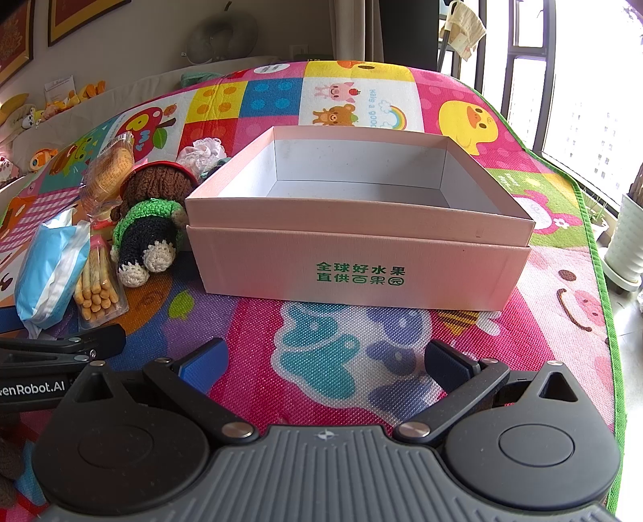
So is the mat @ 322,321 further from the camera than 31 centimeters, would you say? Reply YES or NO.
NO
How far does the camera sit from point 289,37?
I'd say 99.7 centimeters.
